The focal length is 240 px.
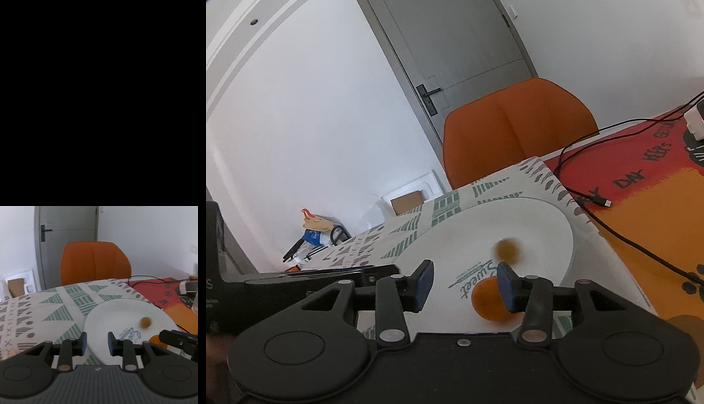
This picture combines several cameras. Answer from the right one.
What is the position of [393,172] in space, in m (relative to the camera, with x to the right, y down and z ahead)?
(-0.448, -0.217, 1.733)

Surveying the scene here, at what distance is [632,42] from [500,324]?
32.92 inches

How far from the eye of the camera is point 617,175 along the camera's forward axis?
0.286 m

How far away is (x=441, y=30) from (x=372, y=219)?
56.26 inches

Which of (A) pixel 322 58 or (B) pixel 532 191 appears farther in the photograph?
(A) pixel 322 58

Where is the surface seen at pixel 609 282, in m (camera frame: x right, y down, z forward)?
(0.119, 0.062, 0.152)

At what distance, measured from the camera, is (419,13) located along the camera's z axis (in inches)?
50.34

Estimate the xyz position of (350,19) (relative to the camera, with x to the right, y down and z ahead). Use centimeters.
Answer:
(-77.8, -133.8, 127.1)

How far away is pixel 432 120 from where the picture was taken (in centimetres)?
158.7

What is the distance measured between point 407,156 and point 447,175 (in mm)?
1085

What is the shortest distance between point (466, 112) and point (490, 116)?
0.075 m

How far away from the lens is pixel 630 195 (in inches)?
9.41

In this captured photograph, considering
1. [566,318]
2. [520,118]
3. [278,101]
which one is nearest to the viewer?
[566,318]

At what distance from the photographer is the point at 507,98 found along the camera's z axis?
2.328 ft

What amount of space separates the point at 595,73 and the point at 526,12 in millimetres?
609

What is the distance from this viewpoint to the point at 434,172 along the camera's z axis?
1.725 m

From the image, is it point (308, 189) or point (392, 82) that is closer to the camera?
point (392, 82)

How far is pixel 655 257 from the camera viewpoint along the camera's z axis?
14.5 centimetres

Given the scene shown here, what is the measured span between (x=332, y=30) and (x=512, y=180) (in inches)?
72.19

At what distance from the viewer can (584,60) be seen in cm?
81.6

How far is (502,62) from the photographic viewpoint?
1.418 meters

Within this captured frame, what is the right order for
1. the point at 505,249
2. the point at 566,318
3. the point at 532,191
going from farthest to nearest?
the point at 532,191, the point at 505,249, the point at 566,318

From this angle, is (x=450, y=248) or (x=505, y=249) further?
(x=450, y=248)
